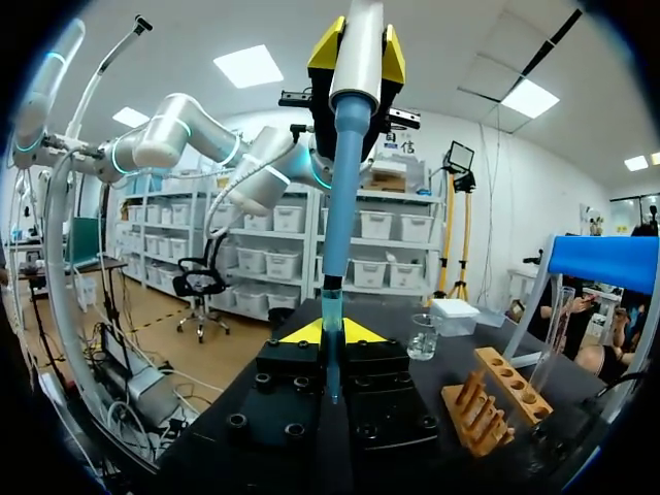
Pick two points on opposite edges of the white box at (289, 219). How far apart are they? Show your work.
Physical size ≈ 29.2 cm
Opposite edges: (273, 218), (304, 220)
Apparent size = √((304 - 273)² + (220 - 218)²) = 31 px
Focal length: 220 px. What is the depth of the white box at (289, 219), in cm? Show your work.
Depth = focal length · physical size / apparent size = 220 · 29.2 / 31 = 207.2 cm
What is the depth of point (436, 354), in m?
0.379
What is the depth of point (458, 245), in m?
2.158
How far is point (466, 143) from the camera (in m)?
2.166
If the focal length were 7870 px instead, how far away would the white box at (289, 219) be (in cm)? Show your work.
Depth = focal length · physical size / apparent size = 7870 · 29.2 / 31 = 7413.0 cm
